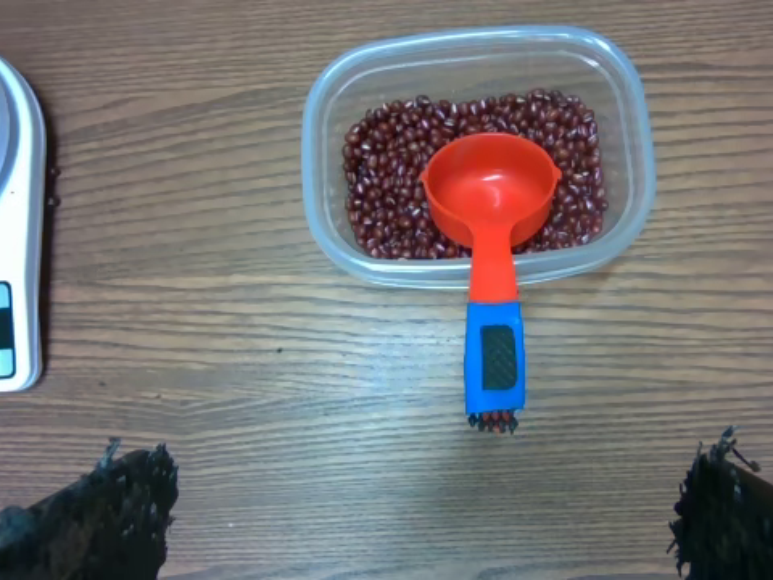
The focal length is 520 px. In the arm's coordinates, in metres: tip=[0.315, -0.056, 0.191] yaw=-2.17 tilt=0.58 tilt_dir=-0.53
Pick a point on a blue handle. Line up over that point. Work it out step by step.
Blue handle: pixel (493, 361)
Going straight down, the gripper lands at: (449, 403)
Gap right in the image ≈ 0.018 m
Gap up in the image ≈ 0.022 m
Image right, in the arm's axes = (cos(yaw), sin(yaw)) = (cos(-2.17), sin(-2.17)) = (-0.564, -0.826)
Image up, in the arm's axes = (-sin(yaw), cos(yaw)) = (0.826, -0.564)
Move = gap right × image right + gap up × image up = 0.018 × (-0.564, -0.826) + 0.022 × (0.826, -0.564) = (0.008, -0.027) m
Goal = tip + move = (0.315, -0.056) + (0.008, -0.027) = (0.323, -0.083) m
Distance to move = √(0.008² + (-0.027)²) = 0.028 m
Lined up before moving (within 0.02 m)? 0.028 ≥ 0.02, so no
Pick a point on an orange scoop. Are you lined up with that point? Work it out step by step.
Orange scoop: pixel (490, 178)
Going straight down, the gripper lands at: (449, 403)
Gap right in the image ≈ 0.021 m
Gap up in the image ≈ 0.121 m
Image right, in the arm's axes = (cos(yaw), sin(yaw)) = (cos(-2.17), sin(-2.17)) = (-0.564, -0.826)
Image up, in the arm's axes = (-sin(yaw), cos(yaw)) = (0.826, -0.564)
Move = gap right × image right + gap up × image up = 0.021 × (-0.564, -0.826) + 0.121 × (0.826, -0.564) = (0.088, -0.086) m
Goal = tip + move = (0.315, -0.056) + (0.088, -0.086) = (0.403, -0.142) m
Distance to move = √(0.088² + (-0.086)²) = 0.123 m
Lined up (within 0.02 m)? 0.123 ≥ 0.02, so no
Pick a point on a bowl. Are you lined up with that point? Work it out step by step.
Bowl: pixel (475, 63)
Going straight down, the gripper lands at: (449, 403)
Gap right in the image ≈ 0.013 m
Gap up in the image ≈ 0.166 m
Image right, in the arm's axes = (cos(yaw), sin(yaw)) = (cos(-2.17), sin(-2.17)) = (-0.564, -0.826)
Image up, in the arm's axes = (-sin(yaw), cos(yaw)) = (0.826, -0.564)
Move = gap right × image right + gap up × image up = 0.013 × (-0.564, -0.826) + 0.166 × (0.826, -0.564) = (0.130, -0.104) m
Goal = tip + move = (0.315, -0.056) + (0.130, -0.104) = (0.445, -0.160) m
Distance to move = √(0.130² + (-0.104)²) = 0.166 m
Lined up (within 0.02 m)? 0.166 ≥ 0.02, so no
